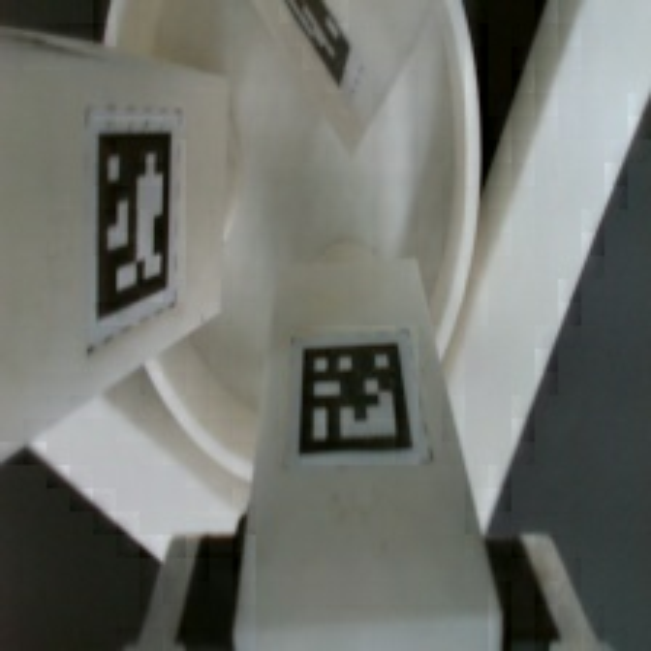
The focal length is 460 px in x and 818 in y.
<question>Quick sanity check: the surface at <512, 36> more than 100 mm out from the camera? Write 1 for yes and 0 for no.</question>
<answer>1</answer>
<question>i need the depth for the surface at <321, 181></question>
<answer>142 mm</answer>
<question>Report the depth value at the surface at <629, 512>.</question>
<answer>154 mm</answer>
<question>So how far away from us is the surface at <591, 376> in this picture?</question>
<answer>148 mm</answer>
<question>Report the point-to-point distance between the surface at <591, 376> and the surface at <591, 283>.</question>
<answer>17 mm</answer>
